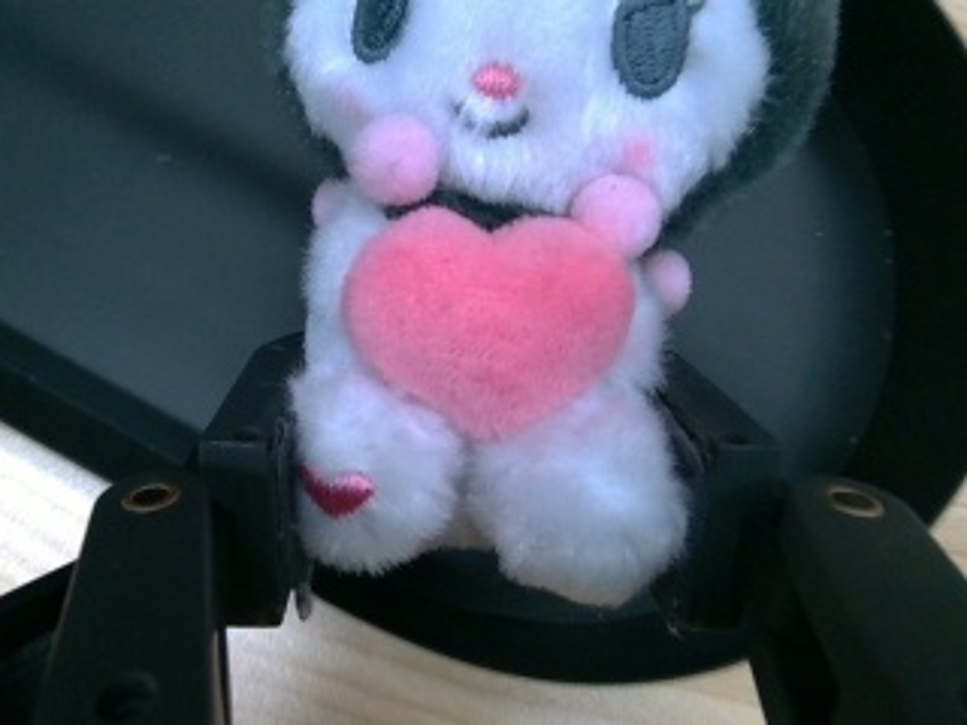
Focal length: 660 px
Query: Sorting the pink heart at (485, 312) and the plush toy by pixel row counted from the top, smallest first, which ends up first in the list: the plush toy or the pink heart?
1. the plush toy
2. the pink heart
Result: 1. the plush toy
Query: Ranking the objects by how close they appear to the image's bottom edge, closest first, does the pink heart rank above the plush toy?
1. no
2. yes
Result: 2. yes
